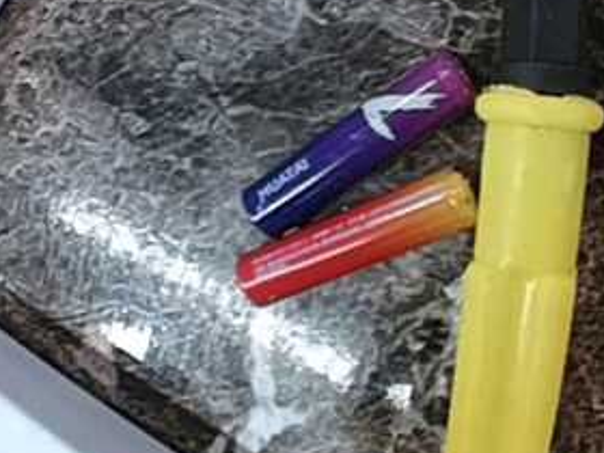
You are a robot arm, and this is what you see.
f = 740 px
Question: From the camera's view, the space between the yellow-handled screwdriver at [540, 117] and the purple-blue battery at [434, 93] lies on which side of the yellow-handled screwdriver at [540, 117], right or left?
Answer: left

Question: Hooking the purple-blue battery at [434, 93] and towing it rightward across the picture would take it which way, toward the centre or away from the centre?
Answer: away from the centre

